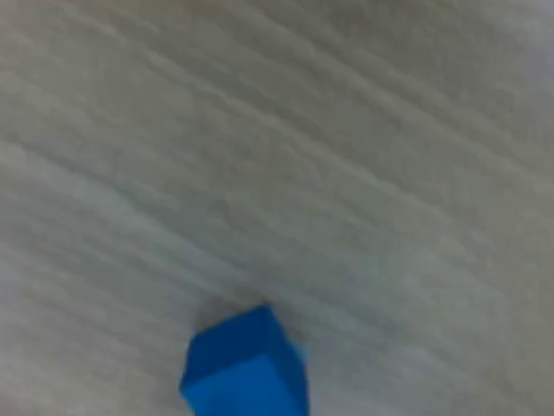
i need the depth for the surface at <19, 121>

17.7 cm

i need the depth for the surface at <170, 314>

19.7 cm

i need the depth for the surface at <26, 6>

16.6 cm

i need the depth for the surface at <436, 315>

19.7 cm

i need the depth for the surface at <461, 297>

19.5 cm

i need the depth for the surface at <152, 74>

17.2 cm

